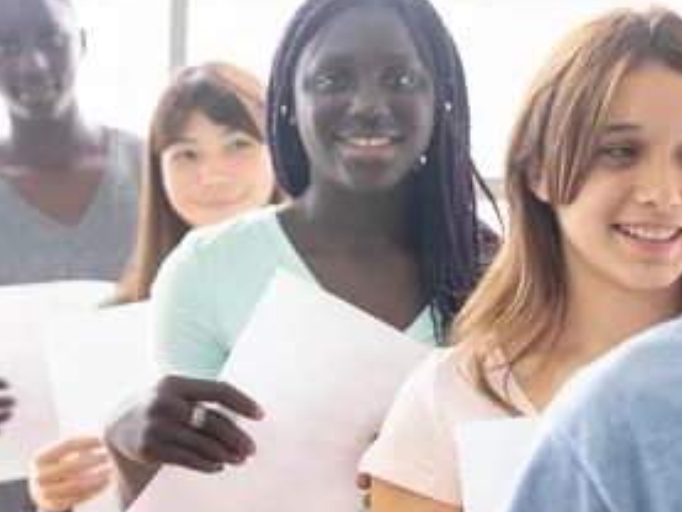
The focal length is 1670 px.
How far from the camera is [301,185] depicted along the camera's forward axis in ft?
5.26

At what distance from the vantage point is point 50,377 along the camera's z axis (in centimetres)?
221

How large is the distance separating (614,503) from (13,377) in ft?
5.44

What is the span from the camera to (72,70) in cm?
258

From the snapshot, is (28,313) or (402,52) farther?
(28,313)

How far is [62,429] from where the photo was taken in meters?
2.14

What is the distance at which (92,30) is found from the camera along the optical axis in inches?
137

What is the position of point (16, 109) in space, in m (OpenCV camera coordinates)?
(-0.50, -0.22, 2.56)

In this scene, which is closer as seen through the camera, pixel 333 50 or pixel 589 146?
pixel 589 146

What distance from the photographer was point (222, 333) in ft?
5.03

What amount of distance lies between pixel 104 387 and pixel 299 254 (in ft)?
2.06

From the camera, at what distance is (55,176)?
2.58 m

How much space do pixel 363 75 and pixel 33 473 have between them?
3.11 feet

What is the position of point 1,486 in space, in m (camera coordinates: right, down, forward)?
(-0.52, 0.35, 2.57)

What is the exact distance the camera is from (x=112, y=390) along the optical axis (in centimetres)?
206

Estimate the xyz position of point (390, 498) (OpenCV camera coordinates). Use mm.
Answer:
(36, 177, 1222)

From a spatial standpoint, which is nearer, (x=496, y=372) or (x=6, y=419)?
(x=496, y=372)

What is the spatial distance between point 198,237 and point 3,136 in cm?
113

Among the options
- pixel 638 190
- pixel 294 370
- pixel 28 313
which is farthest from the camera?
pixel 28 313

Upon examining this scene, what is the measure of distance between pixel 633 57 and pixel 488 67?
2334 millimetres

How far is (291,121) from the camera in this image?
1.59 meters

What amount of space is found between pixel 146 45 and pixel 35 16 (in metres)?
0.97

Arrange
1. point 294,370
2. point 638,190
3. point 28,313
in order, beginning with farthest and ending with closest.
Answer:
point 28,313
point 294,370
point 638,190
